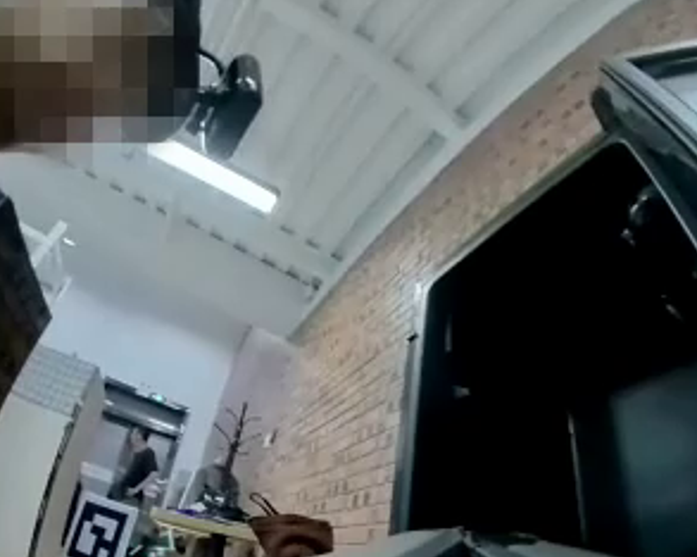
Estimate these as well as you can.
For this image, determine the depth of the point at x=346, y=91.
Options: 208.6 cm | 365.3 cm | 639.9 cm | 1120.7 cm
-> 208.6 cm
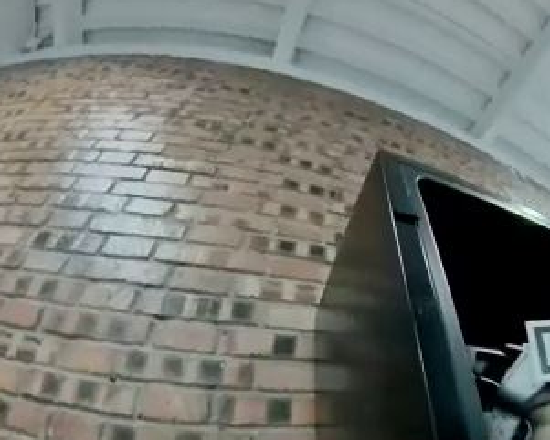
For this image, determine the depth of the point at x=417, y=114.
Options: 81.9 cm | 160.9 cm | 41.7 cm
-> 160.9 cm
